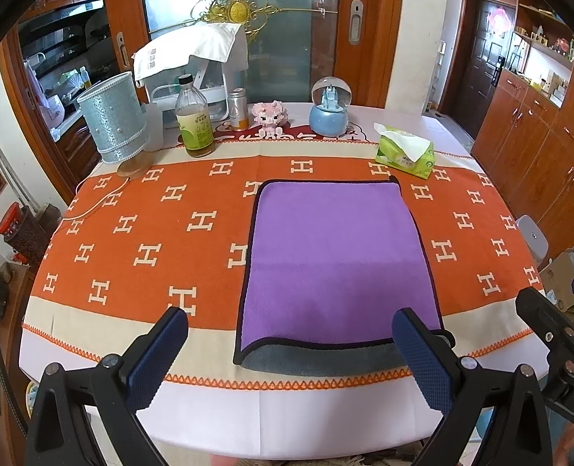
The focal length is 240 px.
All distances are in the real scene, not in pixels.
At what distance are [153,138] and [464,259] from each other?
0.762 metres

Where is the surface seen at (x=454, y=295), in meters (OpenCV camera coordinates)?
(0.272, 0.099, 0.320)

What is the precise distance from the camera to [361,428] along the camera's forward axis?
0.709 ft

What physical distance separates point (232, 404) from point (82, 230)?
47.8 cm

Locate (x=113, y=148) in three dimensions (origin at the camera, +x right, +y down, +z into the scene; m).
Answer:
(-0.373, -0.185, 0.404)

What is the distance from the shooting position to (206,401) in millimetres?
239

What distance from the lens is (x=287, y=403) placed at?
24.2 cm

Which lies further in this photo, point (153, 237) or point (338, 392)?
point (153, 237)

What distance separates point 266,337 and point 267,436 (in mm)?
131

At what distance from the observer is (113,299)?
317 millimetres

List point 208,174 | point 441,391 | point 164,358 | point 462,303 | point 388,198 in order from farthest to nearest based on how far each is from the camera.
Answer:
point 208,174, point 388,198, point 462,303, point 164,358, point 441,391

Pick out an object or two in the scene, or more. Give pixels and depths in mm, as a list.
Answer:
- snow globe (330, 111): 535 mm
- silver-blue lamp (114, 127): 376 mm
- can (238, 111): 564 mm
- purple towel (338, 257): 364 mm
- orange patterned tablecloth (138, 242): 386 mm
- bottle (193, 119): 452 mm

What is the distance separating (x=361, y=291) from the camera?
329 millimetres

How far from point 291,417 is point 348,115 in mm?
764

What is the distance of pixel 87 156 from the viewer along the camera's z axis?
1.160 metres

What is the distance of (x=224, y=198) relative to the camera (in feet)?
1.471

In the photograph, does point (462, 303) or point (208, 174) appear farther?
point (208, 174)

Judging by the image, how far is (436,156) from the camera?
1.819 feet
